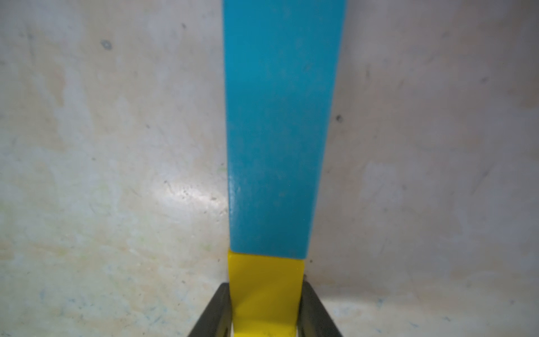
fingertips—the yellow bar located at [265, 300] distance? Tell me briefly. About 0.5 in.
